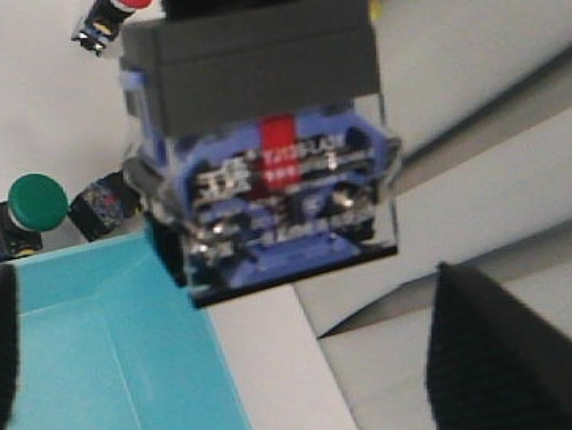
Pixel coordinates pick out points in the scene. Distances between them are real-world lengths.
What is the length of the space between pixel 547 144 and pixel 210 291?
1.103 ft

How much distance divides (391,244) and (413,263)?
1.267ft

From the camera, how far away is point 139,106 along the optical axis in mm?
182

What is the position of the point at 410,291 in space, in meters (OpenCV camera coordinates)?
(0.093, 0.057, 0.610)

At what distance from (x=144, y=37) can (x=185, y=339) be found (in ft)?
1.143

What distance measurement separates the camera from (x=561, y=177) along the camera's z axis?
1.581ft

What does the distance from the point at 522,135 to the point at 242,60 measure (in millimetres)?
351

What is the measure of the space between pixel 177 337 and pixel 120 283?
6.0 cm

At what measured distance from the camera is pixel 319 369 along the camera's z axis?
671 millimetres

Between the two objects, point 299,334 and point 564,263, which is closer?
point 564,263

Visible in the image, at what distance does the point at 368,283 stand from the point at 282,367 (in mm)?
100

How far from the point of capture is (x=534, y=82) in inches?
20.15

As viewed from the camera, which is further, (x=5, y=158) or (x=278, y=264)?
(x=5, y=158)

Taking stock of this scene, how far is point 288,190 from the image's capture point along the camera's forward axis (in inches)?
7.24

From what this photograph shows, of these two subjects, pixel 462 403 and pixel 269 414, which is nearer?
pixel 462 403

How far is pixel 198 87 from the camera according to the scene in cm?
17.1

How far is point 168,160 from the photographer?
17.8cm

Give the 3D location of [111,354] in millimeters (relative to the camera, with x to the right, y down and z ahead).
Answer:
(-120, 96, 542)

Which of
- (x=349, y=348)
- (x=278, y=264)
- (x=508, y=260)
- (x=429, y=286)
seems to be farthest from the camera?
(x=349, y=348)

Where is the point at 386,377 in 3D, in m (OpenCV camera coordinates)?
(0.077, 0.125, 0.634)

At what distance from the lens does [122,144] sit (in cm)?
62.7

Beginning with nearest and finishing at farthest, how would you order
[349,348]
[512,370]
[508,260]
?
1. [512,370]
2. [508,260]
3. [349,348]

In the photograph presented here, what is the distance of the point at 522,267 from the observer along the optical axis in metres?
0.539
